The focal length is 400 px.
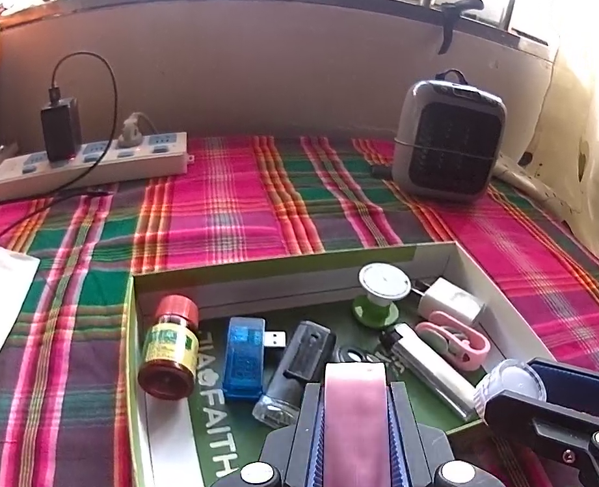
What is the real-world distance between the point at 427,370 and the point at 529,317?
0.432ft

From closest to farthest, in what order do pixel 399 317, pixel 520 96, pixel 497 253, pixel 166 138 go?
pixel 399 317, pixel 497 253, pixel 166 138, pixel 520 96

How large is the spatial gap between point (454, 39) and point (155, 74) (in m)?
0.451

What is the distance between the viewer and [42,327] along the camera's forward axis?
0.788ft

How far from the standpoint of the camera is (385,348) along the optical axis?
0.822 feet

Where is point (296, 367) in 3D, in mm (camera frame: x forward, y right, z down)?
(208, -2, 66)

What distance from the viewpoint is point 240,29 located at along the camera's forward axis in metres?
0.517

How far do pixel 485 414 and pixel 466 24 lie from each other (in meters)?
0.602

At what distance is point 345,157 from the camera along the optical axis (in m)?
0.526

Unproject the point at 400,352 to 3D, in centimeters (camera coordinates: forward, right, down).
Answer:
(24.0, 6.3, 6.8)

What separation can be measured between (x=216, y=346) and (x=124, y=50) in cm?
49.3

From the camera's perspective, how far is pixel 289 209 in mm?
389

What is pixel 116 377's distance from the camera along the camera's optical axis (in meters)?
0.218

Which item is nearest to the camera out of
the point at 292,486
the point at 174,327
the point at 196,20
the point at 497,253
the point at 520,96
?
the point at 292,486

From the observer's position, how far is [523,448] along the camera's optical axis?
190 mm

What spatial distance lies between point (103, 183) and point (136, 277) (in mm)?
233

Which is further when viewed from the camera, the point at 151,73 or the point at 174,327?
the point at 151,73

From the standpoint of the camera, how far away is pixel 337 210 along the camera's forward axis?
39.8 cm

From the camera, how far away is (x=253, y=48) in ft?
1.749

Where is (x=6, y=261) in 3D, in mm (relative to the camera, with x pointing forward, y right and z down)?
(269, -246, 5)

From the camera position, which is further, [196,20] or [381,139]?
[381,139]

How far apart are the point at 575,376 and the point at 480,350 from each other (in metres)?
0.110
